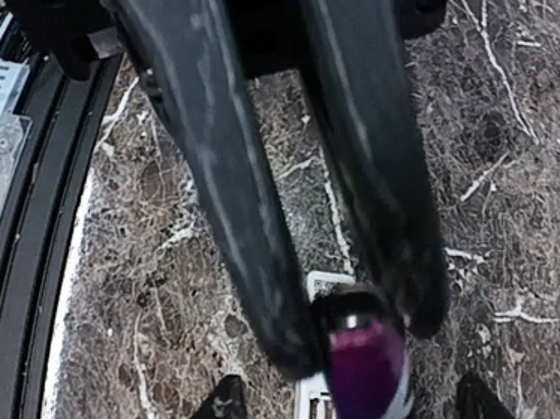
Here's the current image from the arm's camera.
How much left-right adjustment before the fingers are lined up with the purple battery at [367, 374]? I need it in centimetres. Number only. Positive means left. -0.2
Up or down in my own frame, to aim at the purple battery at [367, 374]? up
